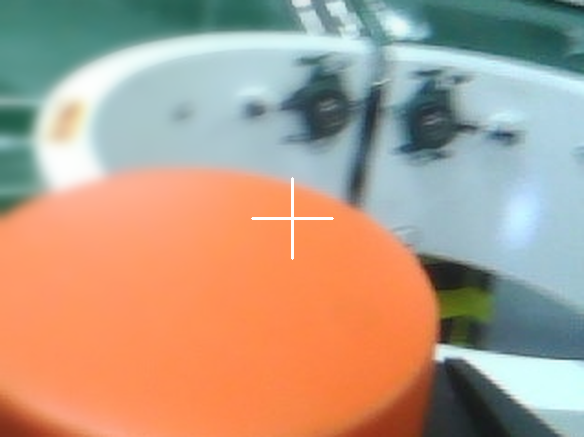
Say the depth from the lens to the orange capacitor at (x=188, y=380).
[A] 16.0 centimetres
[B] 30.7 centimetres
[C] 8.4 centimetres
[C]
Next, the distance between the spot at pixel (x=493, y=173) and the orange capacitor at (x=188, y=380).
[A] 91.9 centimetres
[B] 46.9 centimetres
[A]
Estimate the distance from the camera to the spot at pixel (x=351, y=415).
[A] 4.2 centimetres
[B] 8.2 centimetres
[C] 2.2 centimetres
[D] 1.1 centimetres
[B]
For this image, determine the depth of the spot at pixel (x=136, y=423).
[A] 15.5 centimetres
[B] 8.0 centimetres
[B]
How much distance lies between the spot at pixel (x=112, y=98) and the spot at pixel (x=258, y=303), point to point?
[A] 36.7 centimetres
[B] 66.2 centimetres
[B]
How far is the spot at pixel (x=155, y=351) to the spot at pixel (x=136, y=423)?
0.8 centimetres.
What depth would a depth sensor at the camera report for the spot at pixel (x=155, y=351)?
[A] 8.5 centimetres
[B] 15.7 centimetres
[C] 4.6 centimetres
[A]
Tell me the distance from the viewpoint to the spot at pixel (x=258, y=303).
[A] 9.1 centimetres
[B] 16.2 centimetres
[A]
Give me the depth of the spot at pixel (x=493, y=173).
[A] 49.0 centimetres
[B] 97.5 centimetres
[B]
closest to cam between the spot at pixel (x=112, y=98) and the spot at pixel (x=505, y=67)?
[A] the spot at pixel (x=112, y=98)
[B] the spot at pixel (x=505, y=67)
[A]
